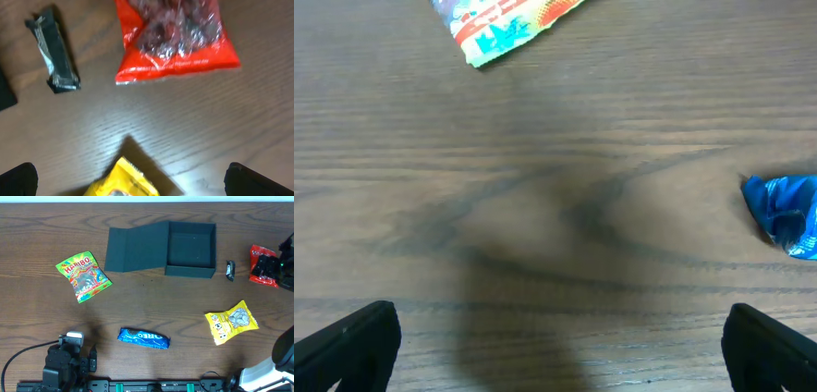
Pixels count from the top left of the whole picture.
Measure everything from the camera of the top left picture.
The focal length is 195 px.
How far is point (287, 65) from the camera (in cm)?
18.6
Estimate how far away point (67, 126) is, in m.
0.236
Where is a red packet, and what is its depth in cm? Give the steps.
Location: (176, 39)
Opposite edges: (123, 42), (229, 41)
Span in pixels = sqrt((229 - 123)^2 + (42 - 41)^2) = 106 px
Actual span: about 9.3 cm
Distance from the camera = focal length * actual span / span in pixels = 195 * 9.3 / 106 = 17.1 cm
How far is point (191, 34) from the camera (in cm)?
15.7
